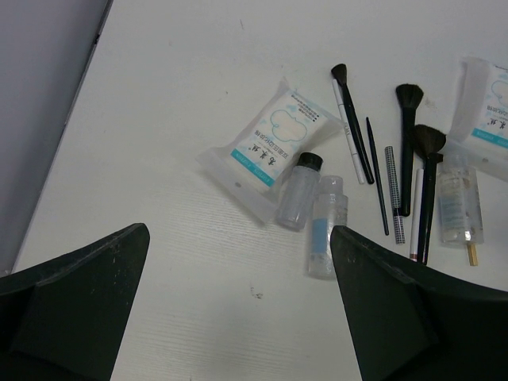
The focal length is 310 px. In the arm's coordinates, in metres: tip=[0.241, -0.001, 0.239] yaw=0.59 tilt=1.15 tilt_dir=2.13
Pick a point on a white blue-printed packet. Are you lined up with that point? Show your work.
White blue-printed packet: at (270, 143)
Where the gripper would land, going straight down: (234, 260)
Gap right in the picture ≈ 0.039 m
Gap up in the picture ≈ 0.132 m
Picture right, in the arm's axes = (cos(yaw), sin(yaw)) = (cos(0.59), sin(0.59)) = (0.831, 0.556)
Picture up, in the arm's axes = (-sin(yaw), cos(yaw)) = (-0.556, 0.831)
Move = gap right × picture right + gap up × picture up = 0.039 × (0.831, 0.556) + 0.132 × (-0.556, 0.831) = (-0.041, 0.131) m
New position = tip + move = (0.241, -0.001) + (-0.041, 0.131) = (0.200, 0.130) m
Distance to move = √((-0.041)² + 0.131²) = 0.137 m
Lined up (within 0.02 m)? 0.137 ≥ 0.02, so no
